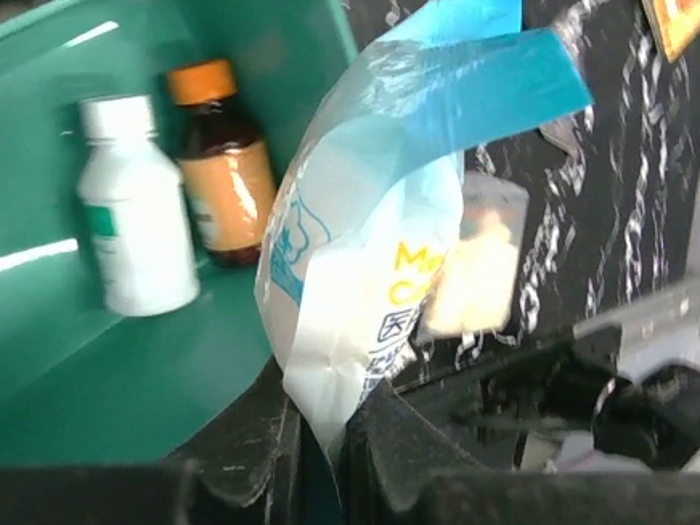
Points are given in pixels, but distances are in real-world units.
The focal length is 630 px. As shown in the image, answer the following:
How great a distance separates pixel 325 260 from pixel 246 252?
0.752 ft

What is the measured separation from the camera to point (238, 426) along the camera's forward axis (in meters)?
0.089

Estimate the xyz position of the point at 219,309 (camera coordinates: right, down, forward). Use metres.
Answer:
(-0.064, 0.023, 0.307)

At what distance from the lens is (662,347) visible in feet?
2.373

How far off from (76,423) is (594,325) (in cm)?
50.6

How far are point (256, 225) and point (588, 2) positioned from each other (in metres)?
0.352

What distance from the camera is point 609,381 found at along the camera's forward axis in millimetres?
543

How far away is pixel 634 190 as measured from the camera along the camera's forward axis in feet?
1.994

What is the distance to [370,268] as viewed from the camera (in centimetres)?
9.5

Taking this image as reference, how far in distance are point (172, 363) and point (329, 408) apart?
20.3 cm

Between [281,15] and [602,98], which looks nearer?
[281,15]

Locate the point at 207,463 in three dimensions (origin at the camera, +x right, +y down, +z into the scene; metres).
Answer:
(-0.017, 0.024, 0.074)

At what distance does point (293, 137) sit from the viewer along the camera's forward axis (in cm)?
28.7

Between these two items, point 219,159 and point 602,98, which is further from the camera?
point 602,98

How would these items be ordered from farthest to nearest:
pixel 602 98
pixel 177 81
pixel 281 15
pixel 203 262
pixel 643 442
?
pixel 602 98 → pixel 643 442 → pixel 203 262 → pixel 177 81 → pixel 281 15

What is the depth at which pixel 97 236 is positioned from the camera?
0.923 feet

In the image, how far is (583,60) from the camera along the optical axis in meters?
0.513

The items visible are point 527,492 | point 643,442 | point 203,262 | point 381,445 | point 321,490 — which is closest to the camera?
point 527,492

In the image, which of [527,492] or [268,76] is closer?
[527,492]

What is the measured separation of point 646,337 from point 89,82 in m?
0.624

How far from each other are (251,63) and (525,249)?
0.321 meters

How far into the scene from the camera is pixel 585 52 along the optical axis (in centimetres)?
51.2

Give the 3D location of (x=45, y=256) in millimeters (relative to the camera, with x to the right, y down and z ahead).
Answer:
(-147, -3, 299)
